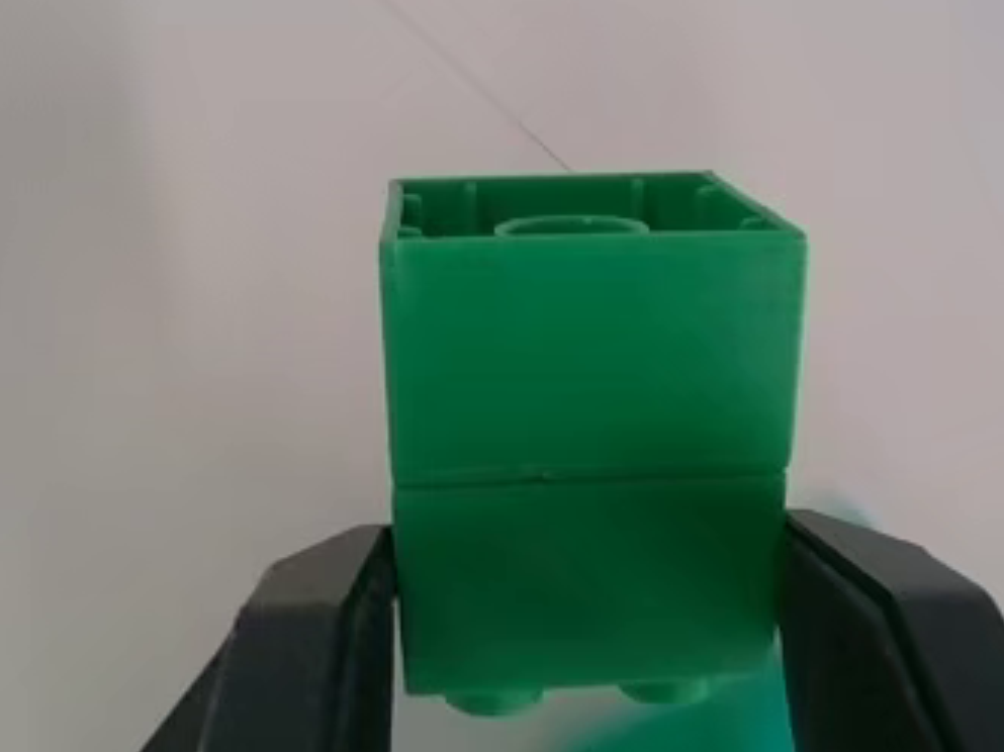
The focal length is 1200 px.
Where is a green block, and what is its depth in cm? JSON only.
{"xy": [592, 332], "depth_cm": 9.1}
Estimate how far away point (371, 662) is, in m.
0.08
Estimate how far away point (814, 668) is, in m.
0.09
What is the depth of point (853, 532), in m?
0.09
